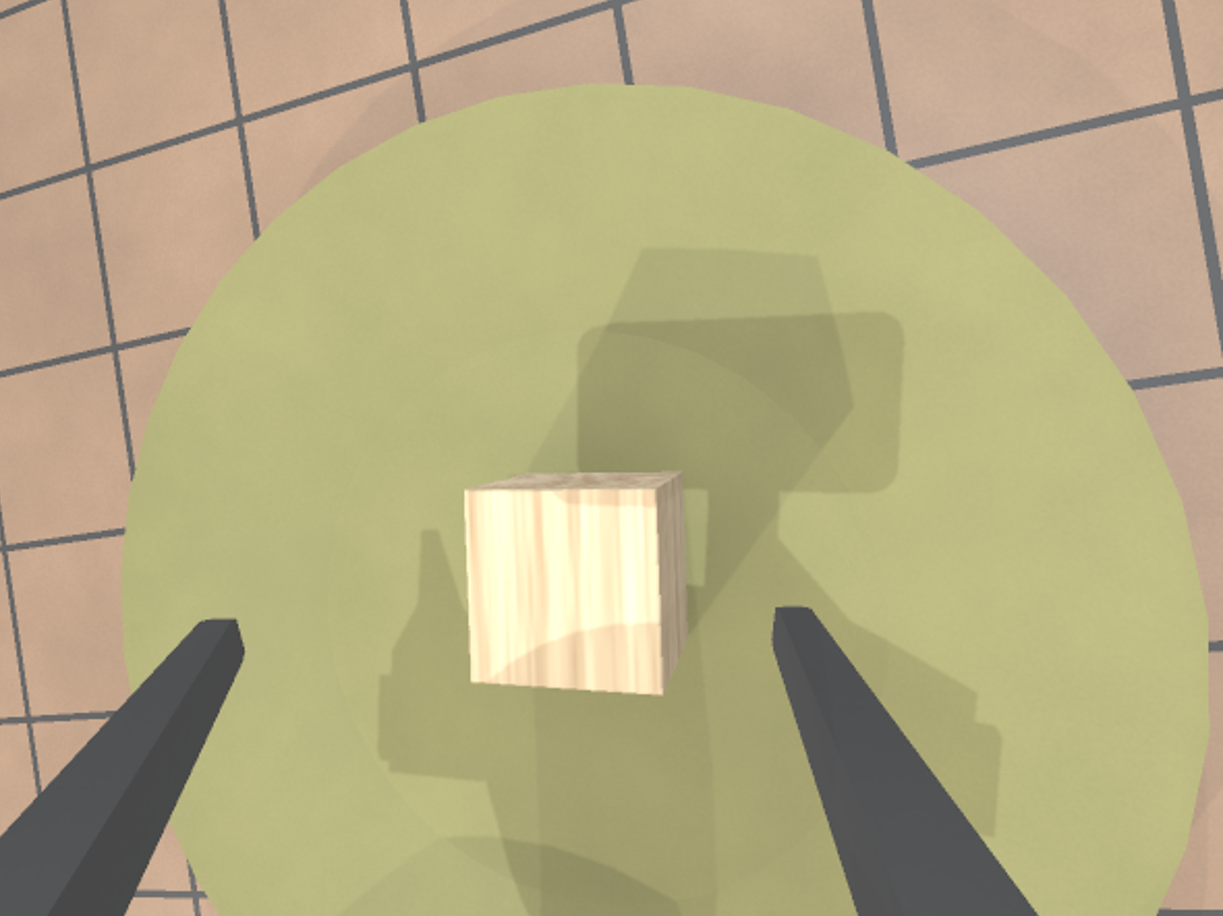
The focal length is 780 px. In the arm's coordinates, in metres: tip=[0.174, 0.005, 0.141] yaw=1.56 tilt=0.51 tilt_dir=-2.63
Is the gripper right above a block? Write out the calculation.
Block: pixel (577, 581)
Going straight down, the gripper lands at: (581, 569)
Error right in the picture ≈ 0.000 m
Error up in the picture ≈ -0.003 m
Picture right, in the arm's axes = (cos(yaw), sin(yaw)) = (cos(1.56), sin(1.56)) = (0.011, 1.000)
Picture up, in the arm's axes = (-sin(yaw), cos(yaw)) = (-1.000, 0.011)
Move = error right * picture right + error up * picture up = 0.000 * (0.011, 1.000) + (-0.003) * (-1.000, 0.011) = (0.003, 0.000) m
New position = tip + move = (0.174, 0.005) + (0.003, 0.000) = (0.177, 0.005) m
Distance to move = sqrt(0.003^2 + 0.000^2) = 0.003 m
Lined up (within 0.02 m)? 0.003 < 0.02, so yes
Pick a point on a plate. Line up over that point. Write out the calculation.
Plate: pixel (805, 456)
Going straight down, the gripper lands at: (581, 569)
Error right in the picture ≈ 0.043 m
Error up in the picture ≈ 0.018 m
Picture right, in the arm's axes = (cos(yaw), sin(yaw)) = (cos(1.56), sin(1.56)) = (0.011, 1.000)
Picture up, in the arm's axes = (-sin(yaw), cos(yaw)) = (-1.000, 0.011)
Move = error right * picture right + error up * picture up = 0.043 * (0.011, 1.000) + 0.018 * (-1.000, 0.011) = (-0.018, 0.043) m
New position = tip + move = (0.174, 0.005) + (-0.018, 0.043) = (0.156, 0.048) m
Distance to move = sqrt((-0.018)^2 + 0.043^2) = 0.047 m
Already lined up (within 0.02 m)? 0.047 >= 0.02, so no
